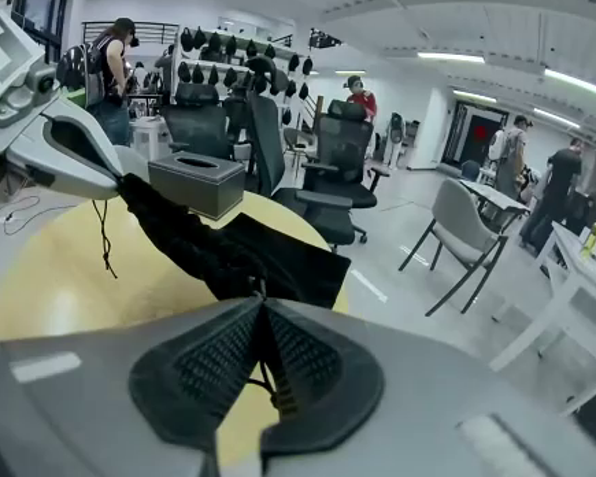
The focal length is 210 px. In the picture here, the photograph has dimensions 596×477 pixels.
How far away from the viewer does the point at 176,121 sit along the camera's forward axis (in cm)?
117.7

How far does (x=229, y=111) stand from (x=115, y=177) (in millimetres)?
2368

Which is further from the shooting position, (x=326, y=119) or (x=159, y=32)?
(x=159, y=32)

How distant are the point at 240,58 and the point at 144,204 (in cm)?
305.2

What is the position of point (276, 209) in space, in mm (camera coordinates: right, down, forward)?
(-54, -73, 509)

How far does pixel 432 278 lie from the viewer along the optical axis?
155.7cm

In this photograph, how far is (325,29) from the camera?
264.7 centimetres

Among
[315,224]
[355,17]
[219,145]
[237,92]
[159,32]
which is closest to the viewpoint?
[315,224]

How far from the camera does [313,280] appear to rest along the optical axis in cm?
33.3

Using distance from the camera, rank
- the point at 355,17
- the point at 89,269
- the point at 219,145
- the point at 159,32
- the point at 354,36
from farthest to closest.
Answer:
the point at 159,32 → the point at 354,36 → the point at 355,17 → the point at 219,145 → the point at 89,269

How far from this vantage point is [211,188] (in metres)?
0.36

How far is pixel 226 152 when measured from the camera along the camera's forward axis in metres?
1.48

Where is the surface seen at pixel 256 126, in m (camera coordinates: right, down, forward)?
(-0.159, -0.449, 0.739)

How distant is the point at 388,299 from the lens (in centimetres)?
133.7

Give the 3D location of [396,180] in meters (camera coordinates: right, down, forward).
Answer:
(2.025, -1.108, 3.949)

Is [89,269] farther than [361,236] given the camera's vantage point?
No

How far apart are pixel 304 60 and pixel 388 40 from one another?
7.260 feet

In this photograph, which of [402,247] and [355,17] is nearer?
[402,247]

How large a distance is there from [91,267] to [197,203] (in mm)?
235

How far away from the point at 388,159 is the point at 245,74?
13.226 ft

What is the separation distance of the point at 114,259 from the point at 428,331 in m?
1.50

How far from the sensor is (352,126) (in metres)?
1.63

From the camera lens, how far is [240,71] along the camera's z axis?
79.24 inches
